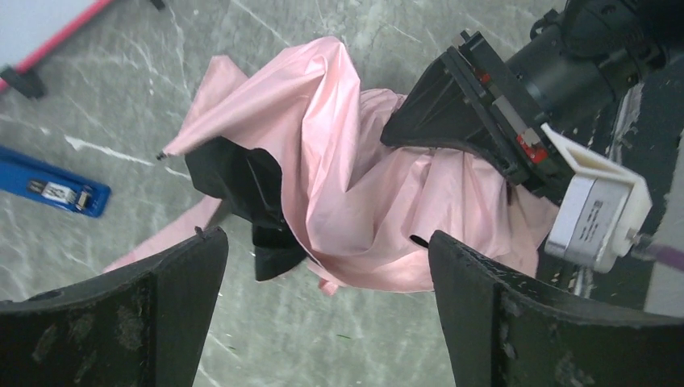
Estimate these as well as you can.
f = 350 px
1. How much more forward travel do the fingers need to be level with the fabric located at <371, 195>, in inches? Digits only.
2.3
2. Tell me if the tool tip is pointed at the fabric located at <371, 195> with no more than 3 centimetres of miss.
no
